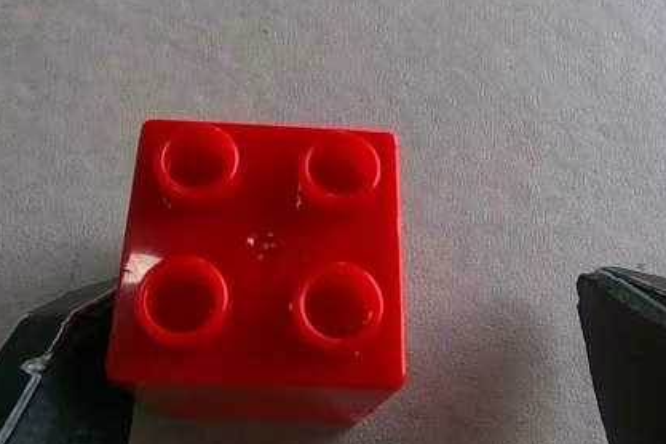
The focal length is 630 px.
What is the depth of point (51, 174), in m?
0.108
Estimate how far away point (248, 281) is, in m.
0.072
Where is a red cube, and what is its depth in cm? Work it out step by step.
Position in the image: (257, 302)
Endpoints: (122, 265), (401, 280)
Size in pixels = √((401 - 122)² + (280 - 265)²) = 279 px
Actual size ≈ 3.2 cm
Depth = focal length · actual size / size in pixels = 630 · 3.2 / 279 = 7.2 cm
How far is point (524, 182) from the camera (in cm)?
11.5
